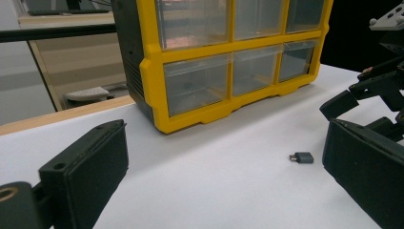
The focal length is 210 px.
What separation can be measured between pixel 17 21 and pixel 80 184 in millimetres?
1372

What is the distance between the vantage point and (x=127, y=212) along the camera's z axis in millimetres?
198

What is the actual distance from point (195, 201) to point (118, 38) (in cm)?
29.0

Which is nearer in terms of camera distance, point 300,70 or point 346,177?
point 346,177

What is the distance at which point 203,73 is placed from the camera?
12.25 inches

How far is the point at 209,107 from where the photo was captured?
0.336 m

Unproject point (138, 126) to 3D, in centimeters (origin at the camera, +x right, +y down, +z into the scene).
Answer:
(-10.4, 1.9, 33.7)

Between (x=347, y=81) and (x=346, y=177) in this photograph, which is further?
(x=347, y=81)

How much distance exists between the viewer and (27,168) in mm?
255

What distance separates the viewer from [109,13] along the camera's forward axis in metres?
1.289

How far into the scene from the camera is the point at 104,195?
74 millimetres

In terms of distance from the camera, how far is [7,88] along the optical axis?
106.6 cm

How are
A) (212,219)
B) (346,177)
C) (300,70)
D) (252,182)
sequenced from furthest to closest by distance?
(300,70) > (252,182) > (212,219) > (346,177)

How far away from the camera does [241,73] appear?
360 millimetres

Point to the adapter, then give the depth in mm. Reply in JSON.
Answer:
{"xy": [301, 158], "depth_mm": 252}

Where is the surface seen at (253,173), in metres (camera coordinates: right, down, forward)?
(0.059, 0.069, 0.238)

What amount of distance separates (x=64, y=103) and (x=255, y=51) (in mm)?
1292

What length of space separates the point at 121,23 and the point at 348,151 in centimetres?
33.3
